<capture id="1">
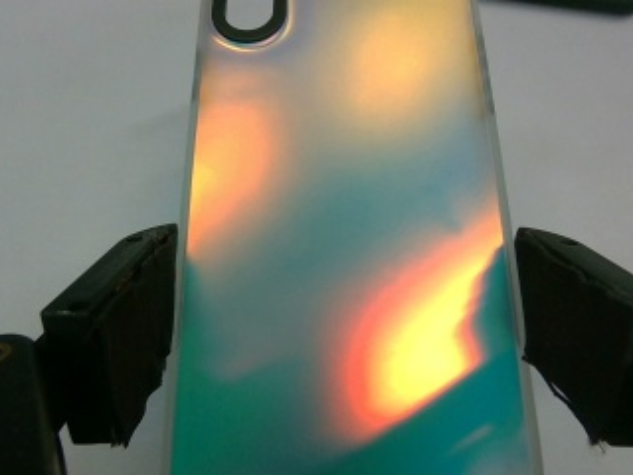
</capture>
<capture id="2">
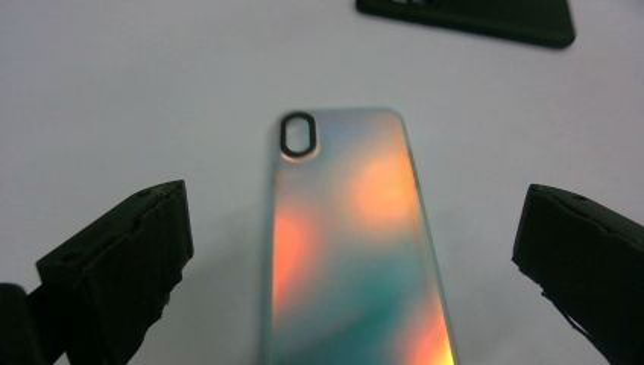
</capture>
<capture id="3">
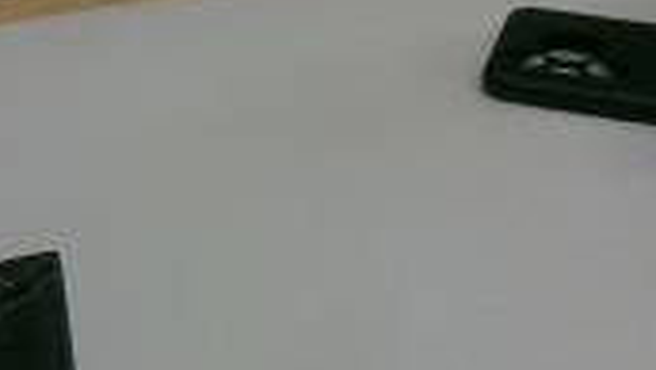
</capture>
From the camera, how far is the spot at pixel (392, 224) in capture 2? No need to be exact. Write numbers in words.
one hundred sixty-two millimetres
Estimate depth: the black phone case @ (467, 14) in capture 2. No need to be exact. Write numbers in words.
two hundred forty-five millimetres
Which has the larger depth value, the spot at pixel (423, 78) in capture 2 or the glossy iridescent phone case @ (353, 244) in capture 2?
the spot at pixel (423, 78) in capture 2
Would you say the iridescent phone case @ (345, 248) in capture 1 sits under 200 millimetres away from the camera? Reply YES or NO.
YES
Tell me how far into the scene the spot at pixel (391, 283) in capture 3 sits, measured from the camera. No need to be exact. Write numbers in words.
two hundred fifty-five millimetres
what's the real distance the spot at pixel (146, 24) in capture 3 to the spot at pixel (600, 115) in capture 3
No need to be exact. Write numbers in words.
two hundred seventeen millimetres
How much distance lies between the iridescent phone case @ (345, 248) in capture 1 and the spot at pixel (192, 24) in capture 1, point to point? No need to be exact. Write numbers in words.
one hundred eighty-five millimetres
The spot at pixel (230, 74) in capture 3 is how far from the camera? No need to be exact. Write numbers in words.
three hundred sixty-nine millimetres
